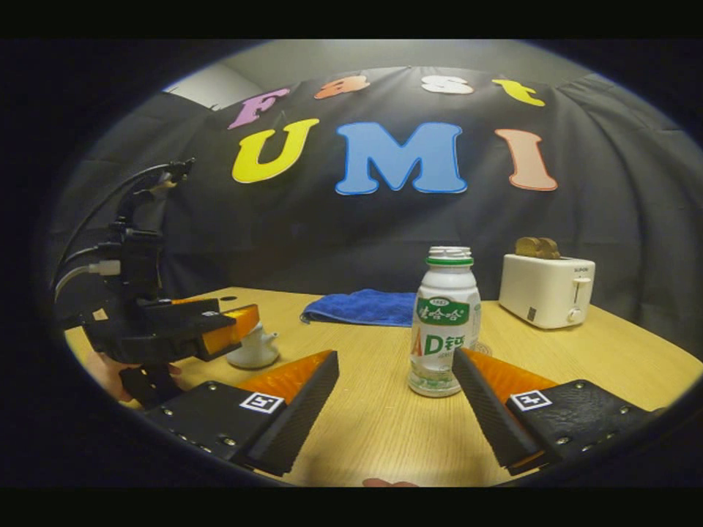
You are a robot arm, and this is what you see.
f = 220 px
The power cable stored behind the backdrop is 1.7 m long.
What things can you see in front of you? I can see a bottle, a toaster with bread in it, a folded cloth, a small white pot-like object, another gripper, and colourful letters on a dark backdrop, with a wooden table below.
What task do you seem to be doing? Reaching to grasp the bottle
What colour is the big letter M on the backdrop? Blue
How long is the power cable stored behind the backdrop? 1.7 m
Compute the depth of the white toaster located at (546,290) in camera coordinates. 27.1 centimetres or so.
